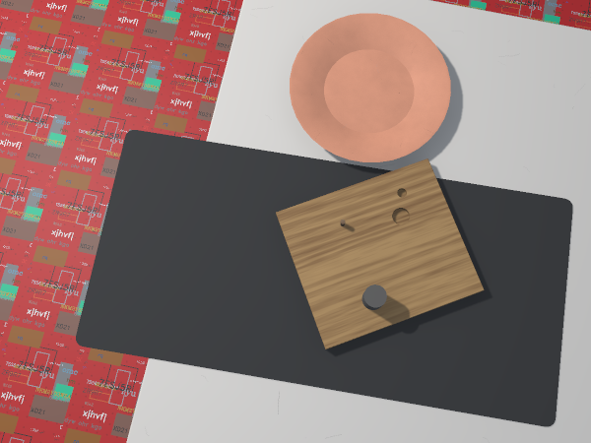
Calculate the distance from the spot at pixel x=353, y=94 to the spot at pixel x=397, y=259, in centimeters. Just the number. 20.5
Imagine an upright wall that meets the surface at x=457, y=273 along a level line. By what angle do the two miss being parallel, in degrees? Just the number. 90
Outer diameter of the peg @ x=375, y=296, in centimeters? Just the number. 2.4
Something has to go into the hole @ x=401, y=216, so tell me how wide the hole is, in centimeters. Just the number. 2.0
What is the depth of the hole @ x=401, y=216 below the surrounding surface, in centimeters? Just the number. 0.5
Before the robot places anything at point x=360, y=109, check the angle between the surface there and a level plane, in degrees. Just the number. 0
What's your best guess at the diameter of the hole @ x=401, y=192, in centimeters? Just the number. 1.1
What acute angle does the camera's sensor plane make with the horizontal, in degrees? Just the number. 13
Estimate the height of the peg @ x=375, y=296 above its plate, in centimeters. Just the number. 2.9
